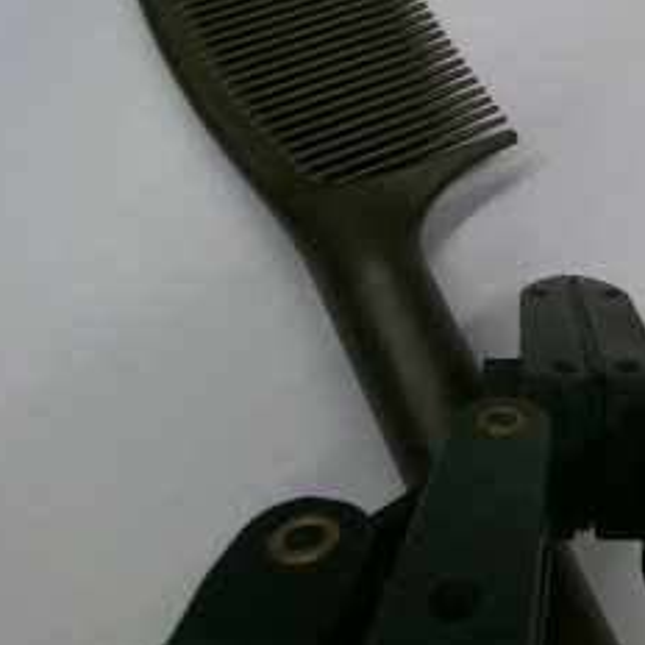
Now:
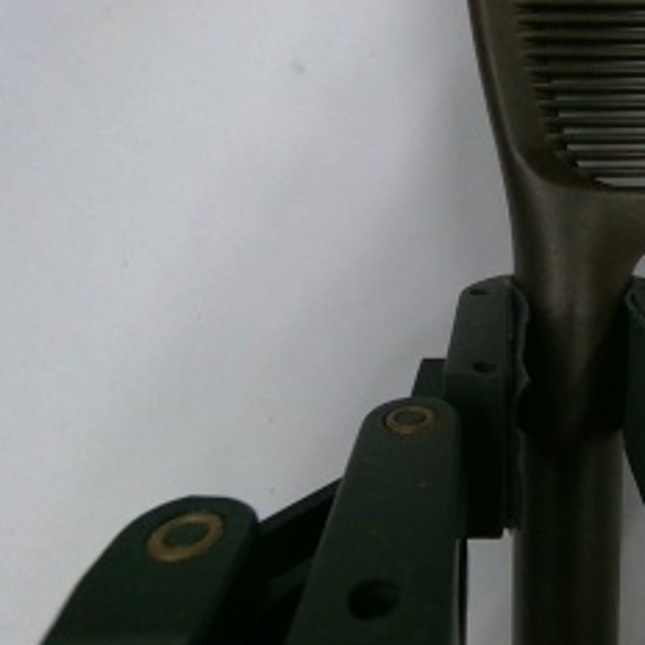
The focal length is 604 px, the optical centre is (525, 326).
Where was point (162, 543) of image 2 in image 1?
on the gripper
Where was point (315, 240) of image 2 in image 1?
[107, 174]
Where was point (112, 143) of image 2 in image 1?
out of view
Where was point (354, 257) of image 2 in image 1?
[146, 200]
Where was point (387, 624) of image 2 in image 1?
on the gripper
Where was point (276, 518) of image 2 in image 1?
on the gripper
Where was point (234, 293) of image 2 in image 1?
out of view
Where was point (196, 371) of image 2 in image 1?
out of view
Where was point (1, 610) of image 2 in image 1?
out of view
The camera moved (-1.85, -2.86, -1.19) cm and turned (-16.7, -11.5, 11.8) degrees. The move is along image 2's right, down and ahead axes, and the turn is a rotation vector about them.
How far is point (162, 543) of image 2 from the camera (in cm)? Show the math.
In image 1: it moves with the camera, so can't triangulate
Depth by eye ~ 5.7 cm
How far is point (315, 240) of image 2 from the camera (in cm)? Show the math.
In image 1: (107, 174)
Lens distortion: small
Corrected for the turn = (107, 174) rotated by (16.7, 11.5, -11.8) degrees = (198, 79)
Shift in y = 79 - 240 = -161 px
Pixels from centre = 79 - 326 = -247 px
Depth = (focal length * move down - pixels from centre * move ahead) / shift = (604 * (-2.86) - (-247) * (-1.19)) / (-161) = (-1727.44 - 293.93) / (-161) = -2021.37 / (-161) = 12.6 cm
